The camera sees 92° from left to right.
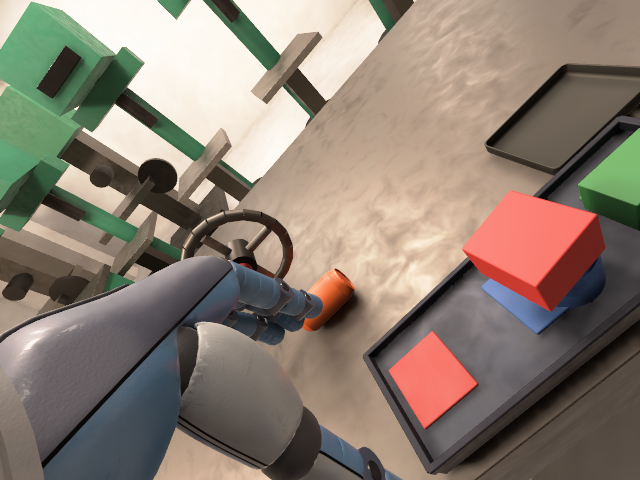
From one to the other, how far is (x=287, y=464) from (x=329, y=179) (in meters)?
0.830

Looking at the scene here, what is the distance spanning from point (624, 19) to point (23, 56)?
2524 millimetres

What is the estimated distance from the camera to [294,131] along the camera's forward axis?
144.22 inches

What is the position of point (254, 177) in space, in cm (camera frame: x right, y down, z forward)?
(-79.5, -75.9, 377.9)

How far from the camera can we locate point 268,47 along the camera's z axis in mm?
2464

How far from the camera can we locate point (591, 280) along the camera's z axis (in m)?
0.305

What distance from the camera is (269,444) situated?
0.075 metres

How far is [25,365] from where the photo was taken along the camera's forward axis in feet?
0.163

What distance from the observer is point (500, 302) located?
1.264 ft

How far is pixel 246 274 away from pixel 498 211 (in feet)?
0.958

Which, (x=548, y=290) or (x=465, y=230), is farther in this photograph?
(x=465, y=230)

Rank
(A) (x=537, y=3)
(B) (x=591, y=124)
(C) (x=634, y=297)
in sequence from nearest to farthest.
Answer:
(C) (x=634, y=297) → (B) (x=591, y=124) → (A) (x=537, y=3)

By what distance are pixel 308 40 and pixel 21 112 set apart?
2.568m

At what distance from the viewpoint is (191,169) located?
265.5 cm

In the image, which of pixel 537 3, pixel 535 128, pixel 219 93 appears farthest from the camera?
pixel 219 93

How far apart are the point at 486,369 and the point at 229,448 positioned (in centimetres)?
37.6

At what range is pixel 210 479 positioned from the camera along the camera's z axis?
23.84 inches

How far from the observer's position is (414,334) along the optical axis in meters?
0.444

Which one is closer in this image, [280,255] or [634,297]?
[634,297]

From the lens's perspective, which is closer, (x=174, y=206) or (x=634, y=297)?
(x=634, y=297)

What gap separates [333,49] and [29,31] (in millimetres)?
3436

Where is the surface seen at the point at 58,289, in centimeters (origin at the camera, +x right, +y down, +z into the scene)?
(-255.6, 48.4, 304.1)

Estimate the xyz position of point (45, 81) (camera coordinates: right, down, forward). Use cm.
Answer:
(-156.5, -90.4, 177.4)
